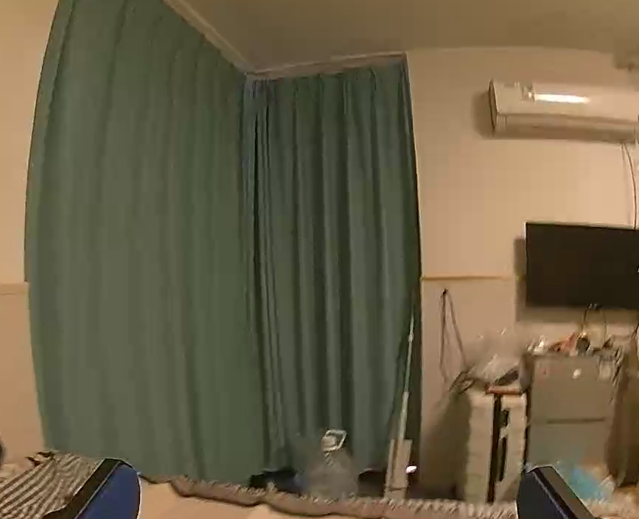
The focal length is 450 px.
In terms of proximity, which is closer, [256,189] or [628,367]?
[628,367]

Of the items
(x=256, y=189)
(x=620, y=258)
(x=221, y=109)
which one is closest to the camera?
(x=620, y=258)

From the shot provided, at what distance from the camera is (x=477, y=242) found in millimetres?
2254

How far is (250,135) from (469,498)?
7.387ft

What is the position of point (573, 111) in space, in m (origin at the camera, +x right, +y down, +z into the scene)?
(1.279, -0.809, 1.991)

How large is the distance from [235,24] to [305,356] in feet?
6.10

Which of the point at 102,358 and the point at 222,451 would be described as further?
the point at 222,451

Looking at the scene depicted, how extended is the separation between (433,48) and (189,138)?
1.48 meters

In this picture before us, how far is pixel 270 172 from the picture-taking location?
8.543 ft

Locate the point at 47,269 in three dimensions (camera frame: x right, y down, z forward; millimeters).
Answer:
(-788, 0, 1154)

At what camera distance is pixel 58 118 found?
46.74 inches

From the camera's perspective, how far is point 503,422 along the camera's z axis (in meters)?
1.74

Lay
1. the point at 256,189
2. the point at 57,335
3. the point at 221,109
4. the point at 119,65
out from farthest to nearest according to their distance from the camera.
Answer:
the point at 256,189 → the point at 221,109 → the point at 119,65 → the point at 57,335

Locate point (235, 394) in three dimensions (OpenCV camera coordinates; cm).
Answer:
(-43.4, 67.9, 222.5)

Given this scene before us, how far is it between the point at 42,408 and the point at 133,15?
1.47 metres

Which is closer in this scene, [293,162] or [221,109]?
[221,109]

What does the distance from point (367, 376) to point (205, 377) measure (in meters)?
0.89

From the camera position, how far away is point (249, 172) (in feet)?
8.40

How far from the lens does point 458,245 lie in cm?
228.8

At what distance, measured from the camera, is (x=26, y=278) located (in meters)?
1.06

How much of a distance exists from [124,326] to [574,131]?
7.698 ft

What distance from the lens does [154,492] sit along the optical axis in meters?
0.81

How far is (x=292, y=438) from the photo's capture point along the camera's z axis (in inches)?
95.17
